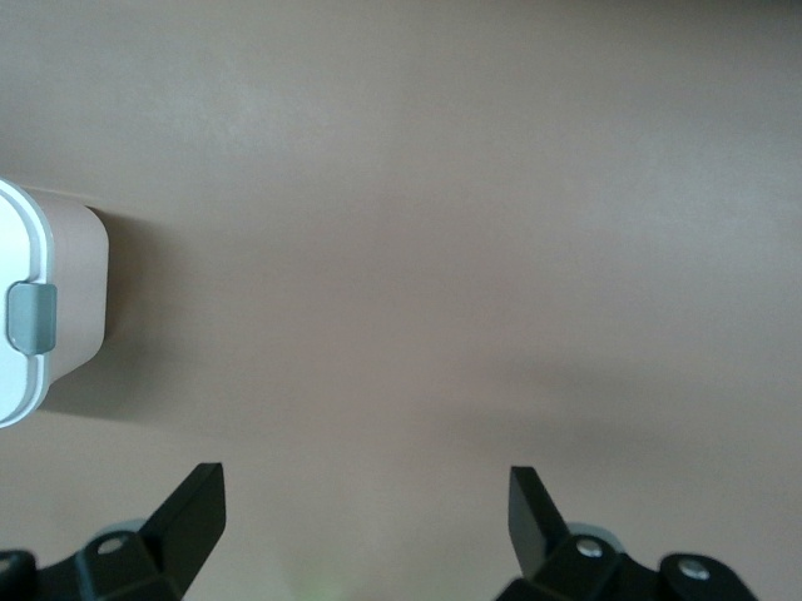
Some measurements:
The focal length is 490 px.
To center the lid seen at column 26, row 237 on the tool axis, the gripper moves 32 cm to the left and 9 cm up.
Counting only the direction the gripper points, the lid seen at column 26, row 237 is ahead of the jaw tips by 27 cm.
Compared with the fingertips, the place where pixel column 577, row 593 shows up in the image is lower.
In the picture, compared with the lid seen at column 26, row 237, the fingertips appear lower.
